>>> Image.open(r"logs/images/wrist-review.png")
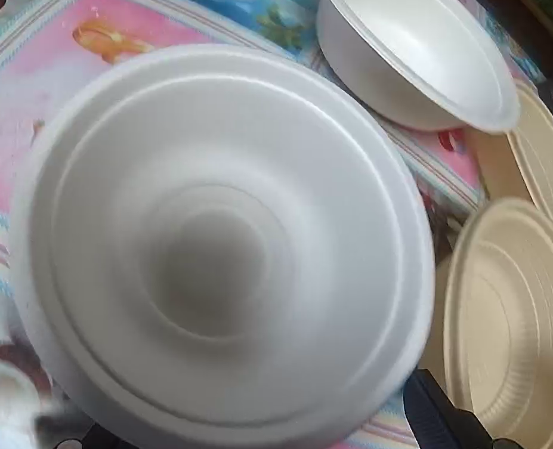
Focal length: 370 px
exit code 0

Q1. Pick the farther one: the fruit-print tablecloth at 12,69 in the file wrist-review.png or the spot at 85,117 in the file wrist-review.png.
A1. The fruit-print tablecloth at 12,69 in the file wrist-review.png

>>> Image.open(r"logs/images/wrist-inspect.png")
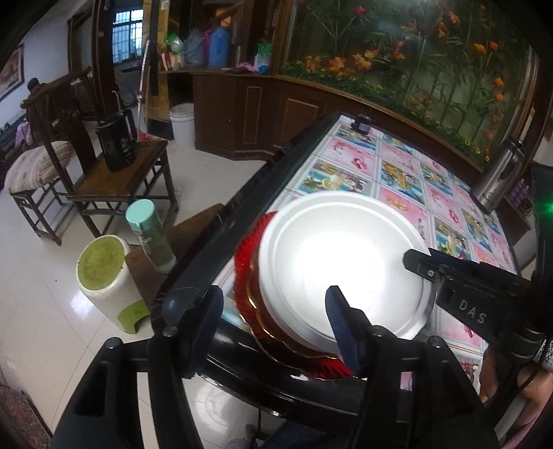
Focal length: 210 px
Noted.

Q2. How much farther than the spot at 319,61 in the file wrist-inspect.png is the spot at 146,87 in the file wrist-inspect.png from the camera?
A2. 32.9 cm

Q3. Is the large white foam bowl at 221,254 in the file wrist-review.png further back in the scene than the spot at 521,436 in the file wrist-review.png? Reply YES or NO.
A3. NO

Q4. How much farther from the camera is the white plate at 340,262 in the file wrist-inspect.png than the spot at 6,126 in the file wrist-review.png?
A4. 7.8 cm

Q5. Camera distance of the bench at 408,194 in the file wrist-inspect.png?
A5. 40.4 cm

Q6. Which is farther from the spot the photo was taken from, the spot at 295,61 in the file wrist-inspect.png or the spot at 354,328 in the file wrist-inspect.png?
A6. The spot at 295,61 in the file wrist-inspect.png

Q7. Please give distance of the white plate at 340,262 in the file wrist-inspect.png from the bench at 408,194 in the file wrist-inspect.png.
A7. 33.8 cm

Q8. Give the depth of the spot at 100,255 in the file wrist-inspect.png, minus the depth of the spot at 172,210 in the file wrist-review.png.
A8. 45.8 cm

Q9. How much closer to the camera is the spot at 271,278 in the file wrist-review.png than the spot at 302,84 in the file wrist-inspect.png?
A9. 101.6 cm

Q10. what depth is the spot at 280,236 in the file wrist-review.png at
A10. 12.9 cm

